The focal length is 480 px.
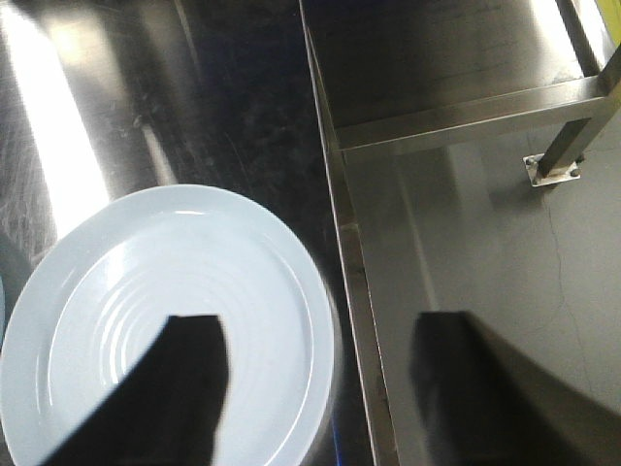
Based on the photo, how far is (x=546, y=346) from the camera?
0.950 m

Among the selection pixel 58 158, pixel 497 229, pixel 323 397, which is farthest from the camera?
pixel 497 229

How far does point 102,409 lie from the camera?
81mm

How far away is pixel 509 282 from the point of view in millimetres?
1005

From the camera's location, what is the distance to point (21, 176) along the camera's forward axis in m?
0.333

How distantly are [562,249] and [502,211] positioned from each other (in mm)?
140

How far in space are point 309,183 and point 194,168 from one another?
0.248 feet

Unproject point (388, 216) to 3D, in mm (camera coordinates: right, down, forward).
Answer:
(175, 9, 1110)

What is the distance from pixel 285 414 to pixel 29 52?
32.7 cm

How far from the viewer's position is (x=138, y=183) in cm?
31.2

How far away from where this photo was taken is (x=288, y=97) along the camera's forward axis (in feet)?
1.033

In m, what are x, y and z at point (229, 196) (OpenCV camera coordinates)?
(-0.048, -0.010, 0.284)

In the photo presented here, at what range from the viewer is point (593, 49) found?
73.0 cm

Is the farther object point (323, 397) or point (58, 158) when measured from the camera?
point (58, 158)

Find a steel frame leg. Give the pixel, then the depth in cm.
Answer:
[568, 146], 84.9 cm

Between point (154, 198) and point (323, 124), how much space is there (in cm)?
11.3

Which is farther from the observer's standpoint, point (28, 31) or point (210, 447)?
point (28, 31)

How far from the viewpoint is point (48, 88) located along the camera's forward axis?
356 mm
